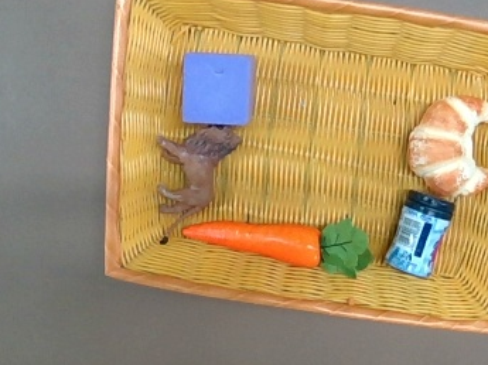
sensor-to-yellow tray distance	49.8 cm
the purple cube real width	6.4 cm
distance the yellow tray at column 122, row 132 to the purple cube at column 215, row 85	9.6 cm
